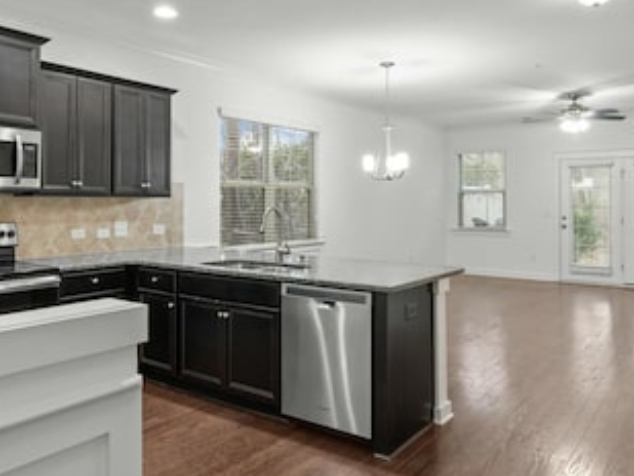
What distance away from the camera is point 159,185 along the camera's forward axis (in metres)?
4.94

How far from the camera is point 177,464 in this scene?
2.98 meters

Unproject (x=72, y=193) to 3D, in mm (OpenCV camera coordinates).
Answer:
(-1872, -347, 4317)

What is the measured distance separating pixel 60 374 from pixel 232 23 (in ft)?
13.1

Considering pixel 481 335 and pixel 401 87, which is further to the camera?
pixel 401 87

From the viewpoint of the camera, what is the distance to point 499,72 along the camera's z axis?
6192 mm

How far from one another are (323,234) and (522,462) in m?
4.78

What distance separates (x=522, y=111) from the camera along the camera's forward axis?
28.3ft

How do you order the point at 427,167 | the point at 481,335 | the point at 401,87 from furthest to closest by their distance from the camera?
the point at 427,167 > the point at 401,87 > the point at 481,335

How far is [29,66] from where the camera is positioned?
389 centimetres

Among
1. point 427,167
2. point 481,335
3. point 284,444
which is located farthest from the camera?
point 427,167

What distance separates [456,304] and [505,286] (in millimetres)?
2000

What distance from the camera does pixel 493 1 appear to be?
403cm

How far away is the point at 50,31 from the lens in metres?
4.52

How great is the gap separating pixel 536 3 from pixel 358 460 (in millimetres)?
3343

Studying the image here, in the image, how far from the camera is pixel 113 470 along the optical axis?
115 centimetres

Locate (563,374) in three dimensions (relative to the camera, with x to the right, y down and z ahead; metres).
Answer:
(1.89, 1.04, 4.49)

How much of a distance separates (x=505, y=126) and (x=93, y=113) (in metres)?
7.55

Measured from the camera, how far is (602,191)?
30.4 ft

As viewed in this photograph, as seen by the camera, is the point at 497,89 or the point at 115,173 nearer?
the point at 115,173

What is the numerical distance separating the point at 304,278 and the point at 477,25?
268cm

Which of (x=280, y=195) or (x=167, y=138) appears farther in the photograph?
(x=280, y=195)

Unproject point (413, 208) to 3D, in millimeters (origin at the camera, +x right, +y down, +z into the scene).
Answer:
(1617, -524, 9638)
